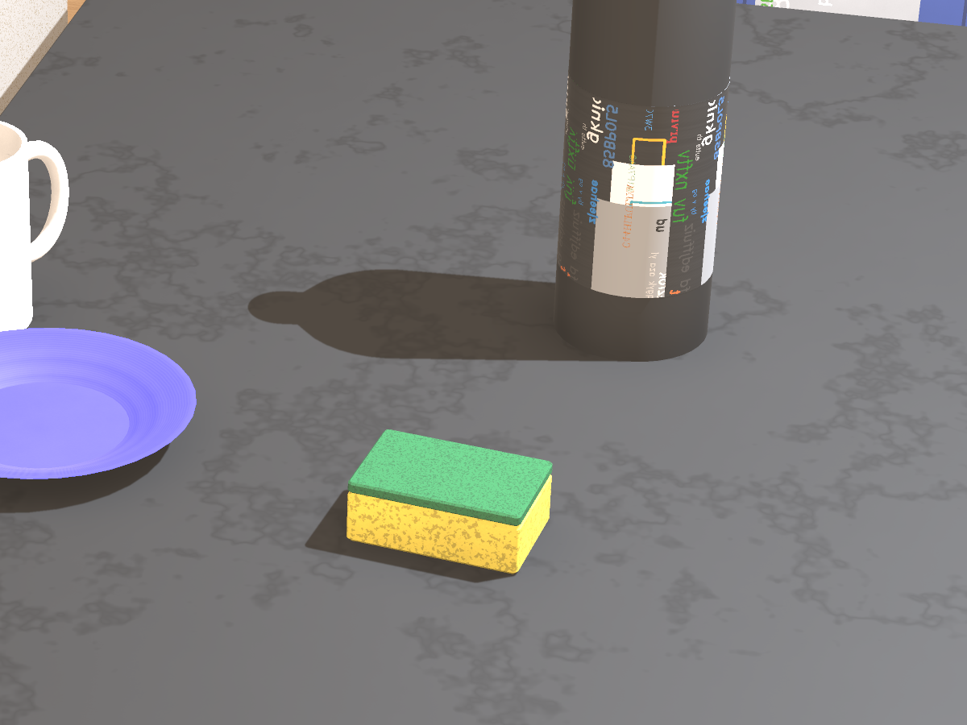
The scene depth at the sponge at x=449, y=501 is 1.52 meters.
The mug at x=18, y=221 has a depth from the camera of 1.70 meters.
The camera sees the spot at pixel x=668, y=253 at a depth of 1.70 meters.
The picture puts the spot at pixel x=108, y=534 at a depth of 1.55 meters.
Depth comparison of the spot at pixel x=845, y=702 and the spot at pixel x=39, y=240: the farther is the spot at pixel x=39, y=240.
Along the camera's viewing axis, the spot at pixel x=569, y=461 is 1.63 meters out.
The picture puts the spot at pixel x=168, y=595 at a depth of 1.50 meters.
